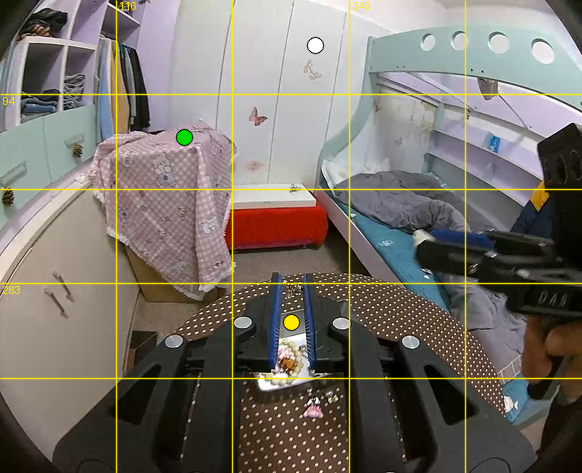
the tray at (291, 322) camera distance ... 0.270 meters
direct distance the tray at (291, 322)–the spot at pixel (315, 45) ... 1.639 meters
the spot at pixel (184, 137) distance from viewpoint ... 0.874 meters
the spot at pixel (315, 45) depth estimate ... 1.174 meters
